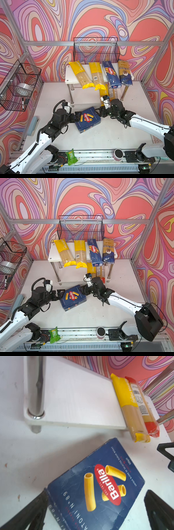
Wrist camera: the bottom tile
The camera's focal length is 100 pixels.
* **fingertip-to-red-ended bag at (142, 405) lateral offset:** 19 centimetres right.
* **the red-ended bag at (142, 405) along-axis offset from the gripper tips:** 35 centimetres.
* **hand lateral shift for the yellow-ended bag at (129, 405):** 12 centimetres right.
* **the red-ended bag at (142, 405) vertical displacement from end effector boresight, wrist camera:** 3 centimetres up.
